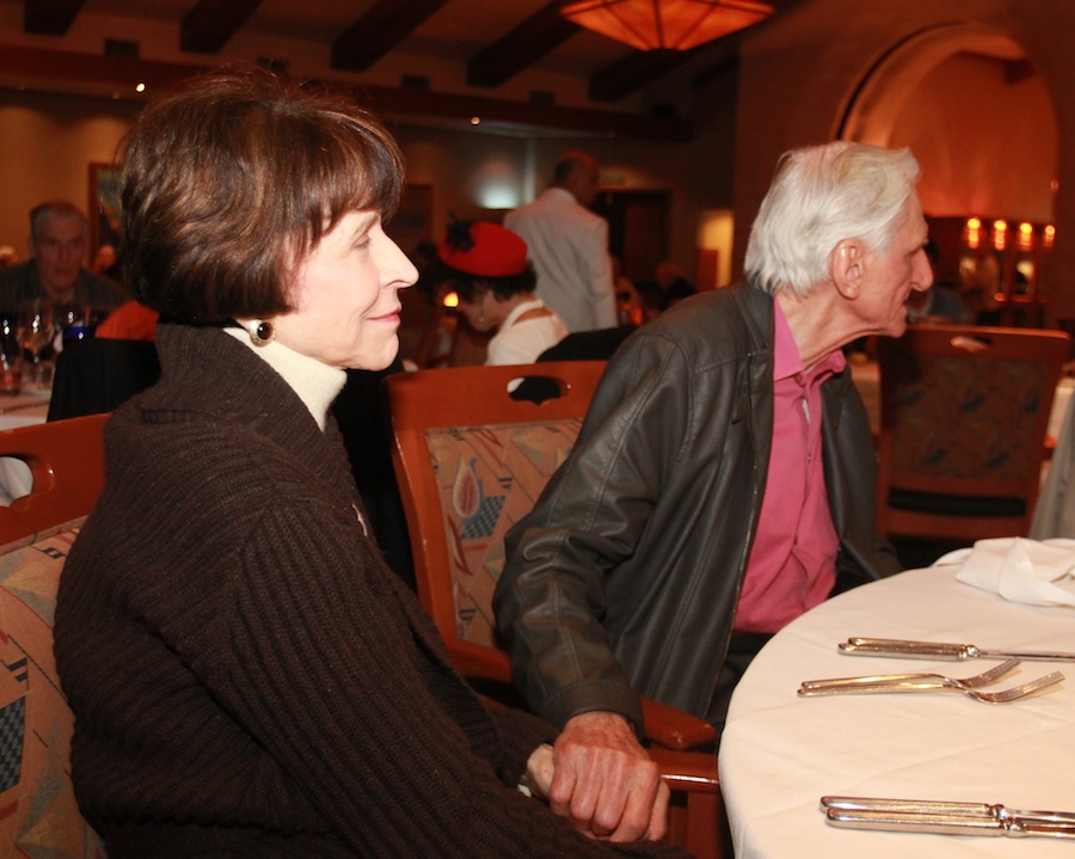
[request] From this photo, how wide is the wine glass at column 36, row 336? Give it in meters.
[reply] 0.08
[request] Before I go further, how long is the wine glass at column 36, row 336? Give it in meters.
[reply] 0.20
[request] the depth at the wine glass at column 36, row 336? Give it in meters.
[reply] 3.99
